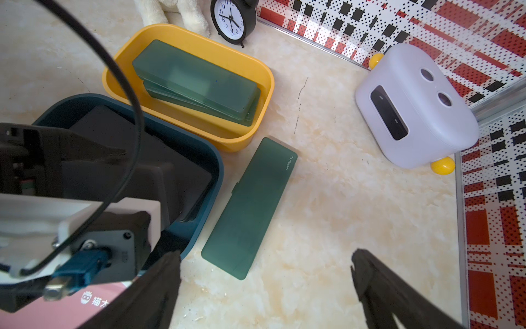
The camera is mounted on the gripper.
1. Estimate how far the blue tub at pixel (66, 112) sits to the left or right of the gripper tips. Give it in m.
0.281 m to the left, approximately.
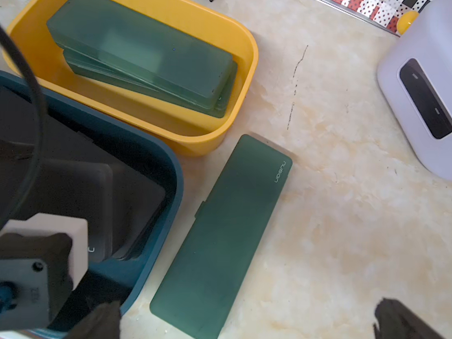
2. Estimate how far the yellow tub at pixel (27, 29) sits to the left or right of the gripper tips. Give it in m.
0.239 m to the left, approximately.
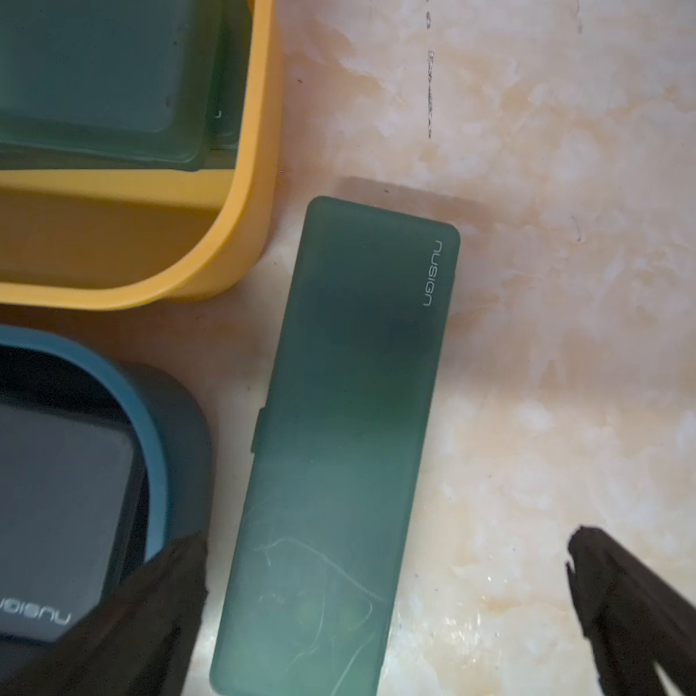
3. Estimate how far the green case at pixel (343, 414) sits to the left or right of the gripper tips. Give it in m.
0.019 m to the left, approximately.
